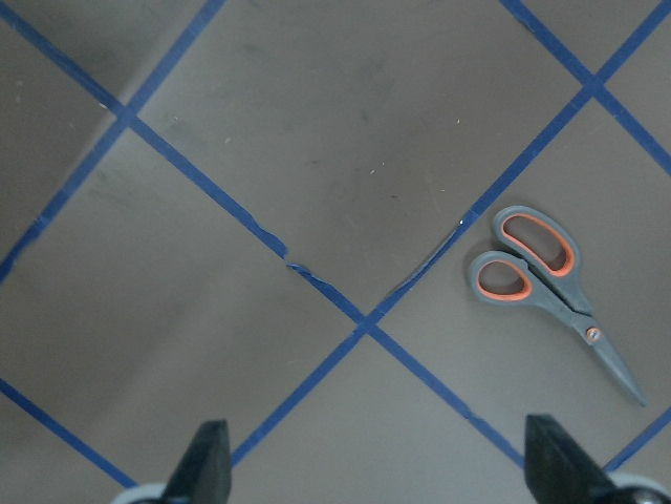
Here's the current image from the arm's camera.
**Question:** Find the distance between the point at (224, 139) and the camera. I need it in cm. A rough figure will do. Just the number.
**Answer:** 35

**Question:** Taking depth into account, what's the distance between the point at (224, 139) and the point at (348, 318) in cm? A rough figure will do. Just the number.
**Answer:** 16

**Question:** depth from camera for the point at (588, 207)
I need it in cm. A rough figure will do. Just the number.
**Answer:** 36

**Question:** Depth reading at the point at (212, 98) in cm? A rough figure will do. Just the number.
**Answer:** 35

**Question:** Give me the depth of the point at (111, 29). I need it in cm. A rough figure will do. Just the number.
**Answer:** 34

**Question:** From where this photo was taken, how far away is the point at (348, 318) in cm? A rough figure will do. Just the number.
**Answer:** 38

